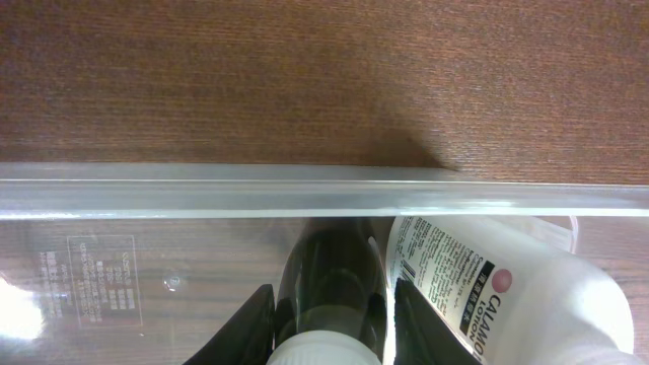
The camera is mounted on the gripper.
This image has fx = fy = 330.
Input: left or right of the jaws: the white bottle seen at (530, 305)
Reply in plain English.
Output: The white bottle seen at (530, 305) is positioned to the gripper's right.
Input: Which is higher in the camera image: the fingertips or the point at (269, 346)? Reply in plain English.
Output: In the camera image, the fingertips appear higher than the point at (269, 346).
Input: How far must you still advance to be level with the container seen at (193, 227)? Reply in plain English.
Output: In the gripper's forward direction, the gap from the tips to the container seen at (193, 227) measures 6.6 cm.
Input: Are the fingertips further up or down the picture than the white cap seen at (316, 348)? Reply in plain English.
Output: The fingertips are further up in the picture.
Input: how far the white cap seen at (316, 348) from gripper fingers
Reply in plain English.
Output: The white cap seen at (316, 348) sits 2.8 cm from the gripper's fingertips.
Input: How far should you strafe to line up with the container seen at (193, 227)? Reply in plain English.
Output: The sideways correction needed to align the end effector with the container seen at (193, 227) is 6.4 cm left.
